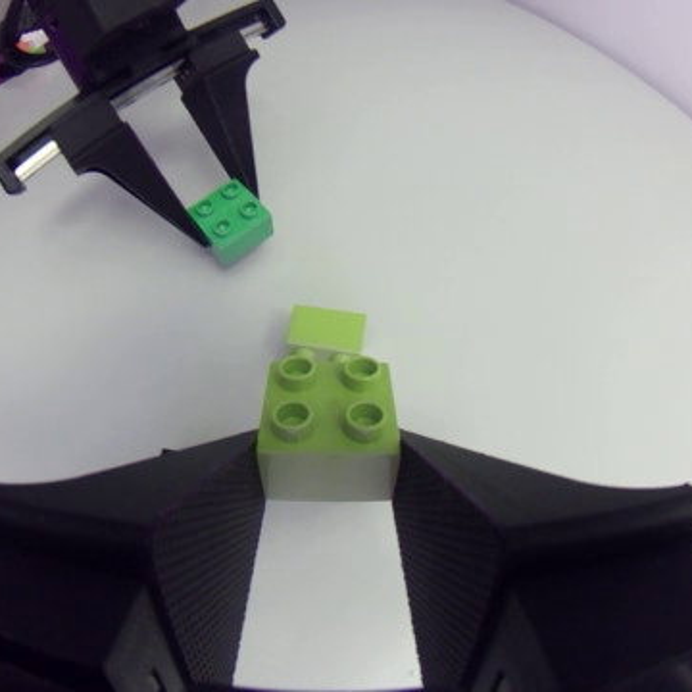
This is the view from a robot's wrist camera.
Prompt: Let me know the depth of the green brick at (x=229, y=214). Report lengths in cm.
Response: 20.6 centimetres.

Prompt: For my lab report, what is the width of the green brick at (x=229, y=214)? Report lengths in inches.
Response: Looks like 1.2 inches.

